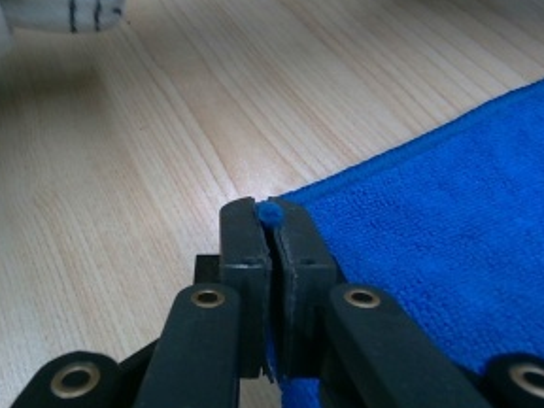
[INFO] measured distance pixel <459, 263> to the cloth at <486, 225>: 17 millimetres.
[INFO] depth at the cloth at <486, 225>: 124 millimetres.
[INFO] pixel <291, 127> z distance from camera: 160 millimetres.
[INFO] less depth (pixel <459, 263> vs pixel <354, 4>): Pixel <459, 263>.
